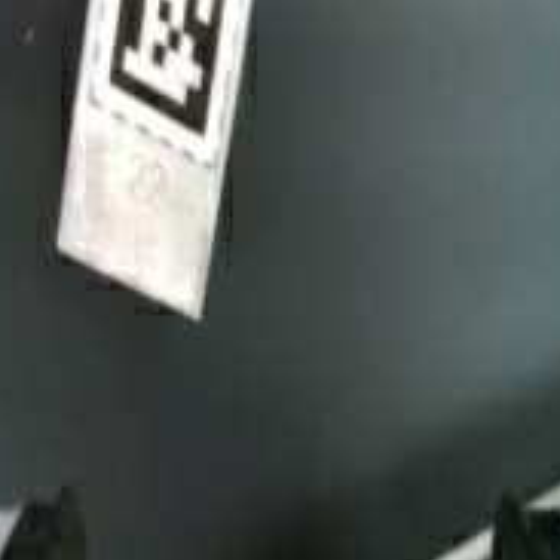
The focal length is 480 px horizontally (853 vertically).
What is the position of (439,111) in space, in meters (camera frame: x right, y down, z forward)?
(0.043, -0.025, 0.132)

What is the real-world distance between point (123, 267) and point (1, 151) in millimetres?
49

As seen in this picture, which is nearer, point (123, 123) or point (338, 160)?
point (123, 123)

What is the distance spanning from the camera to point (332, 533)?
14.2cm

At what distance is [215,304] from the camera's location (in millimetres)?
132

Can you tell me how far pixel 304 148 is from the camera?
0.130 metres

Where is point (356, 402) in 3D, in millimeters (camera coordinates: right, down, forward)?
(22, 20, 139)

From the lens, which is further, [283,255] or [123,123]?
[283,255]

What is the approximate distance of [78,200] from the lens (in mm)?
96

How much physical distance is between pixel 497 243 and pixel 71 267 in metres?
0.116

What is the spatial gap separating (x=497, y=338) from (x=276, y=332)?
0.206 feet

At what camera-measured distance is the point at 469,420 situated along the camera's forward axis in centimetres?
14.2

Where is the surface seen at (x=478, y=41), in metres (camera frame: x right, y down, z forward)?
(0.053, -0.036, 0.131)

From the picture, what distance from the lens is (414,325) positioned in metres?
0.138

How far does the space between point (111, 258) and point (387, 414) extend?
81mm

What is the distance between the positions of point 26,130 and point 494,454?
5.47 inches

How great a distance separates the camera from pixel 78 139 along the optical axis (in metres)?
0.095

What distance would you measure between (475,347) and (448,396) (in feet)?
0.036

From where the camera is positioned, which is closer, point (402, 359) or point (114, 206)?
point (114, 206)

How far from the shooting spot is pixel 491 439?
14.4 centimetres

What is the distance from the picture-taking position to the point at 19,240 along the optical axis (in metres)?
0.125
